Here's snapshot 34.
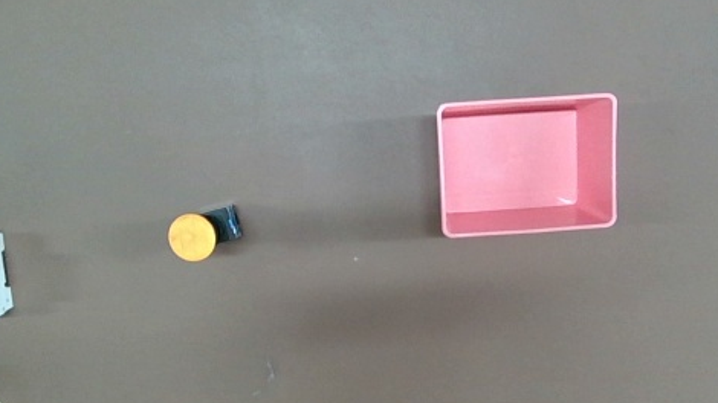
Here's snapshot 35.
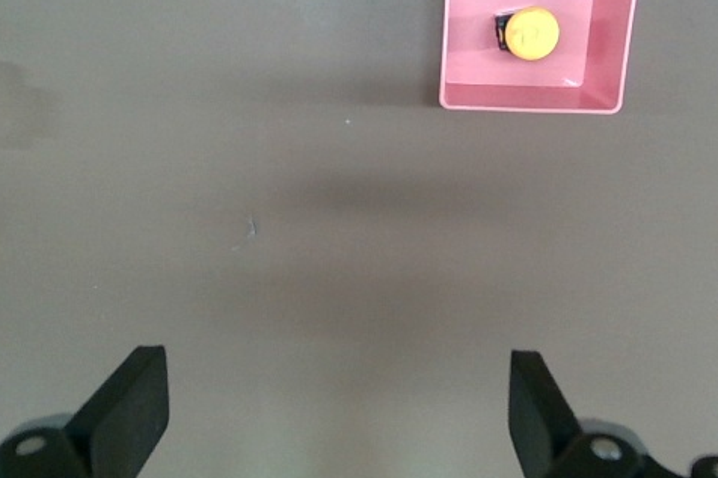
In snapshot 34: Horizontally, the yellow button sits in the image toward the left.
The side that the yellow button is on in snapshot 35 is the right.
